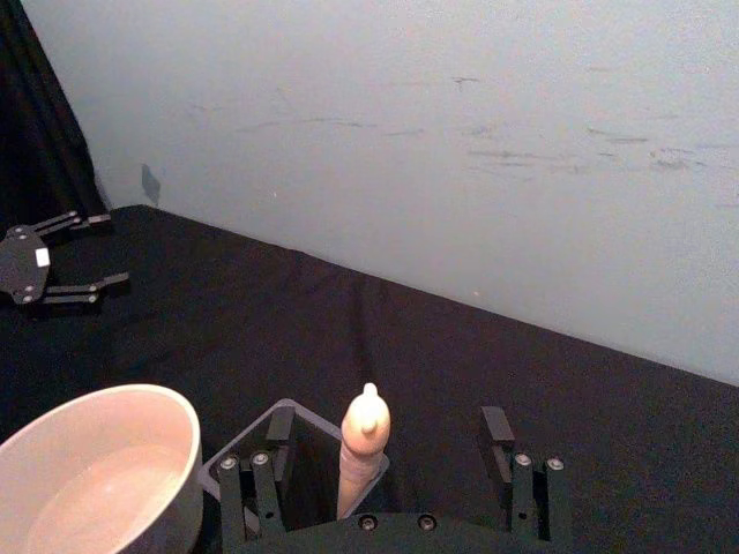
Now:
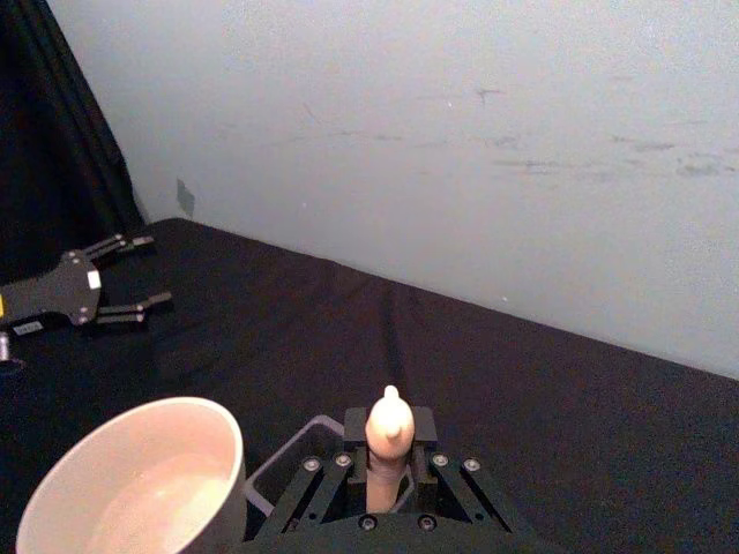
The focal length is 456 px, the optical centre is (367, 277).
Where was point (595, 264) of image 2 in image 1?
[566, 259]
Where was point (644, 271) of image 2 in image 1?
[614, 266]
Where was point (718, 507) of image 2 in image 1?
[681, 498]
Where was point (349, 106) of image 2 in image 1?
[323, 91]
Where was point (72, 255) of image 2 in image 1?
[18, 231]
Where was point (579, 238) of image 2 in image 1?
[551, 231]
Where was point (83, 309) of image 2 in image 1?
[29, 288]
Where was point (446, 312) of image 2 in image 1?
[416, 305]
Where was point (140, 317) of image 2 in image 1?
[92, 298]
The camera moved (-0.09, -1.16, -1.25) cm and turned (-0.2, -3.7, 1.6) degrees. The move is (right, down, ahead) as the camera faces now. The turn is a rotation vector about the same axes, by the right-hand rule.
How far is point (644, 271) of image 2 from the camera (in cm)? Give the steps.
In image 1: (614, 266)
Lens distortion: small
Corrected for the turn = (614, 266) rotated by (0.2, 3.7, -1.6) degrees = (653, 256)
Parallax in y = 256 - 271 = -15 px
Pixels from centre = 256 - 277 = -21 px
Depth = (focal length * move down - pixels from centre * move ahead) / parallax = (456 * (-1.16) - (-21) * (-1.25)) / (-15) = (-528.96 - 26.25) / (-15) = -555.21 / (-15) = 37.0 cm
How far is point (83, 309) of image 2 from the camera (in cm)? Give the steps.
In image 1: (29, 288)
Lens distortion: small
Corrected for the turn = (29, 288) rotated by (0.2, 3.7, -1.6) degrees = (73, 295)
Parallax in y = 295 - 309 = -14 px
Pixels from centre = 295 - 277 = 18 px
Depth = (focal length * move down - pixels from centre * move ahead) / parallax = (456 * (-1.16) - 18 * (-1.25)) / (-14) = (-528.96 - (-22.5)) / (-14) = -506.46 / (-14) = 36.2 cm
